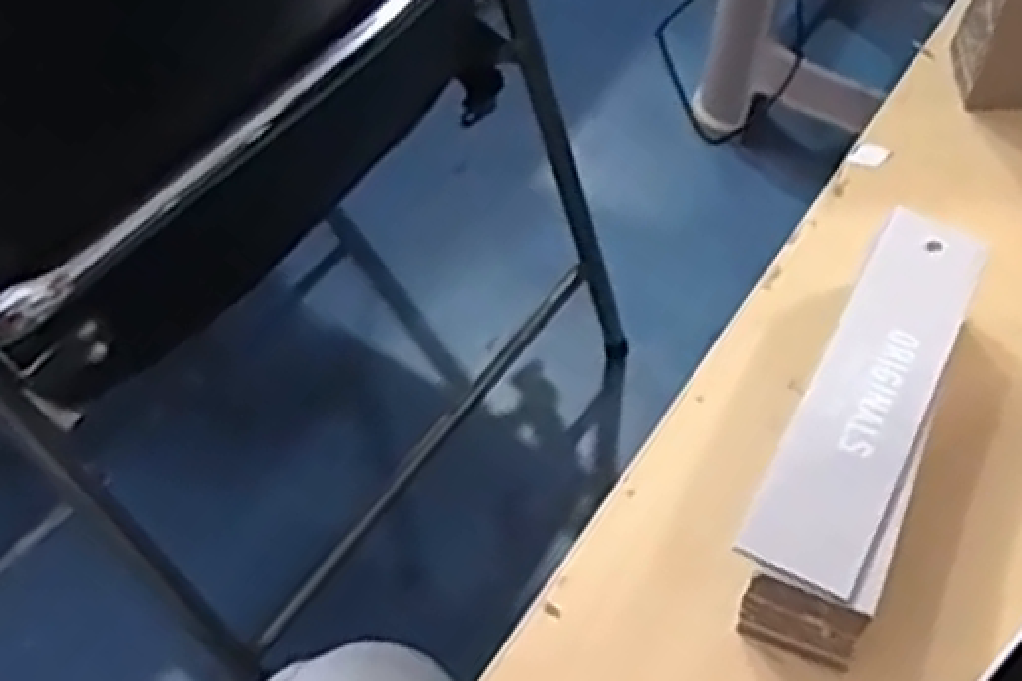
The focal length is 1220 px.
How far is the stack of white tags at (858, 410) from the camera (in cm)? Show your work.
Opposite edges: (926, 216), (781, 649)
Actual span ≈ 13.2 cm
Apparent span = √((926 − 781)² + (649 − 216)²) = 457 px
Distance = focal length × actual span ÷ apparent span = 1220 × 13.2 ÷ 457 = 35.2 cm
